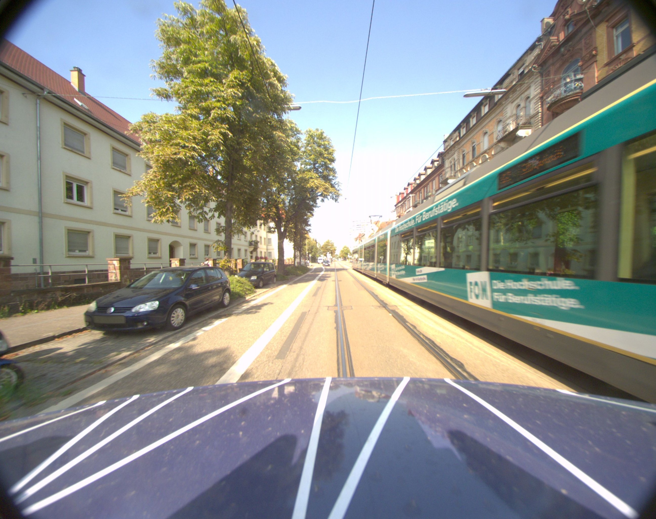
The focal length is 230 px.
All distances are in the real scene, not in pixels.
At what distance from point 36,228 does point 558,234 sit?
20469mm

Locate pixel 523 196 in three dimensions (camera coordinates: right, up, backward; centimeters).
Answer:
(265, 89, -315)

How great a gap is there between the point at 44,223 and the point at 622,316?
19932 mm

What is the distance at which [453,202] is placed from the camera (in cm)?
501

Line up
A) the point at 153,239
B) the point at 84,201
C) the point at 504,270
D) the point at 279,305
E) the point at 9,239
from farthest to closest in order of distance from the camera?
the point at 153,239, the point at 84,201, the point at 9,239, the point at 279,305, the point at 504,270

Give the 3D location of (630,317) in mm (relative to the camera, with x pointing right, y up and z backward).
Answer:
(2597, -475, -1988)

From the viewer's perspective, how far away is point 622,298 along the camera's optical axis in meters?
2.12

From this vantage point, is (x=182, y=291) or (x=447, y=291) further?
(x=182, y=291)

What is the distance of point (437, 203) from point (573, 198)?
3.71 metres

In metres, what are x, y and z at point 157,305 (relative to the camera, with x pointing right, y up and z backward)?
(-3.85, -0.97, -5.15)

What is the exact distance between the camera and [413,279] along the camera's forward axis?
7.49 meters

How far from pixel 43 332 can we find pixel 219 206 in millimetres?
6735

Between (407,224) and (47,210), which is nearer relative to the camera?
(407,224)

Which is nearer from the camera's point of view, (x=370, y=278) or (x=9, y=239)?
(x=9, y=239)

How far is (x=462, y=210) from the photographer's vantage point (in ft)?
15.2

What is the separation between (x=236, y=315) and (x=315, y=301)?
9.72 ft

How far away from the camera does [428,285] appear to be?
20.5 ft

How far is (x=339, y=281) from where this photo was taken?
1620 centimetres

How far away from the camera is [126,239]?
1657cm

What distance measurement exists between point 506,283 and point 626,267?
1.26m

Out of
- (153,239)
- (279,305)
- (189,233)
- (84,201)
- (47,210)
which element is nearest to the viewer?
(279,305)

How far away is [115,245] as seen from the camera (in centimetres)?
1579

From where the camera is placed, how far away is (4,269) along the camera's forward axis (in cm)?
613
